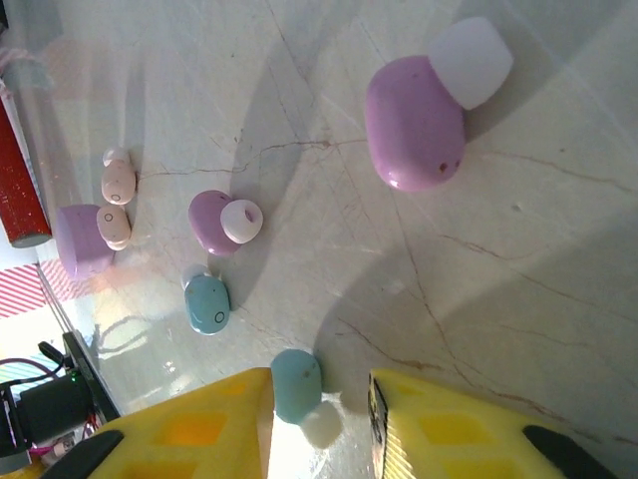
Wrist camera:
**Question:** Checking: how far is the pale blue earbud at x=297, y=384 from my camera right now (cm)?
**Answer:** 10.8 cm from the camera.

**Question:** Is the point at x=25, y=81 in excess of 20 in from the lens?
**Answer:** Nope.

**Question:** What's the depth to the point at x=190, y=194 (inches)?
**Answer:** Roughly 5.9 in from the viewpoint.

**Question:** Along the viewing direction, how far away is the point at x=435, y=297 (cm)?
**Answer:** 7.9 cm from the camera.

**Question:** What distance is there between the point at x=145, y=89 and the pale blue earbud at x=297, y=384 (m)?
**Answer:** Just about 0.134 m.

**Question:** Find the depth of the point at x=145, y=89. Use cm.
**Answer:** 16.2 cm or so.

